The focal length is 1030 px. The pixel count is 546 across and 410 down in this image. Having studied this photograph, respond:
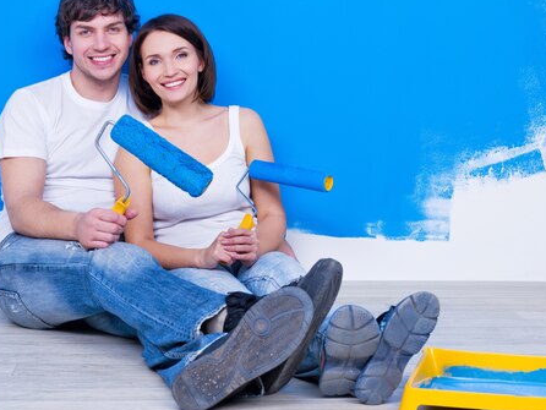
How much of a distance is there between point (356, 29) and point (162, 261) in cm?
100

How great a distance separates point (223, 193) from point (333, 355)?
669 millimetres

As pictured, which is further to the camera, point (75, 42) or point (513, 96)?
point (513, 96)

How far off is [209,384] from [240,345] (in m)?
0.09

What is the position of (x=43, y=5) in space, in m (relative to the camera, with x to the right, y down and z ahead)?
(-0.62, -0.54, 2.79)

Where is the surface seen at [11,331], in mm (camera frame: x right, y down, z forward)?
(-585, 282, 2310)

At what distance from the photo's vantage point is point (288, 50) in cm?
284

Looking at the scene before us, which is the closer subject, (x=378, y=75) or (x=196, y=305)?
(x=196, y=305)

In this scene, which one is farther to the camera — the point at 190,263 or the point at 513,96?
the point at 513,96

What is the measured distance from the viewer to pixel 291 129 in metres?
2.86

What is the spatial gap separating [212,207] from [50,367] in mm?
540

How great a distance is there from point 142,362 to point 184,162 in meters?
0.41

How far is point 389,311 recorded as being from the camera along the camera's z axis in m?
1.86

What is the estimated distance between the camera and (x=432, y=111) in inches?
114

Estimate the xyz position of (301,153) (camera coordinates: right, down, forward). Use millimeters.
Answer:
(80, -144, 2868)

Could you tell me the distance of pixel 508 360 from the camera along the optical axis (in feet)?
6.18

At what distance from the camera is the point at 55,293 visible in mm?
2185

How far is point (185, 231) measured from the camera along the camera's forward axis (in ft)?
7.67

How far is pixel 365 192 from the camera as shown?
2.91m

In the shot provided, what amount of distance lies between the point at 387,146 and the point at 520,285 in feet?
1.79

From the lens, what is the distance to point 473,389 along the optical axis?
69.4 inches

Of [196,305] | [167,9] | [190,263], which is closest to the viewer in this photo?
[196,305]

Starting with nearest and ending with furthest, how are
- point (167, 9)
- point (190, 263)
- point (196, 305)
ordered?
point (196, 305), point (190, 263), point (167, 9)
